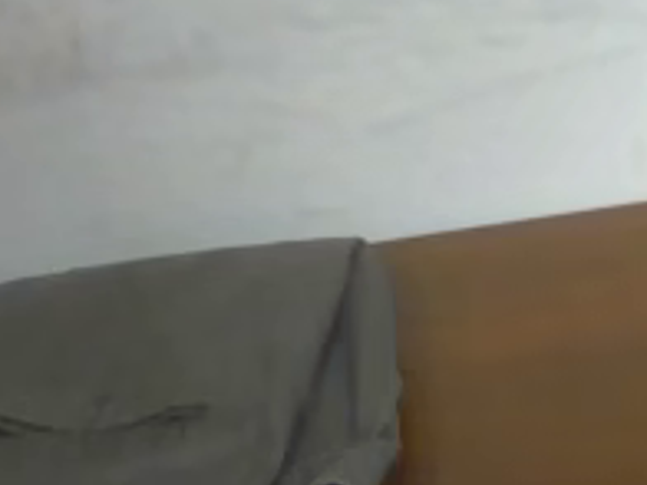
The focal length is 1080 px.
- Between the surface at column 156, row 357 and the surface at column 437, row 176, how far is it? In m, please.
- approx 0.210 m
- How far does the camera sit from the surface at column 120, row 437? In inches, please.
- Roughly 17.2 in.
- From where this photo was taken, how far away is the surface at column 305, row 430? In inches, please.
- 17.0 in, roughly.
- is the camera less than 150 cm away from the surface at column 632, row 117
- yes
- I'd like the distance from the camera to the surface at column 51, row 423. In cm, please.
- Its depth is about 45.0 cm.
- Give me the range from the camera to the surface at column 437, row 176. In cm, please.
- Depth: 62.2 cm.
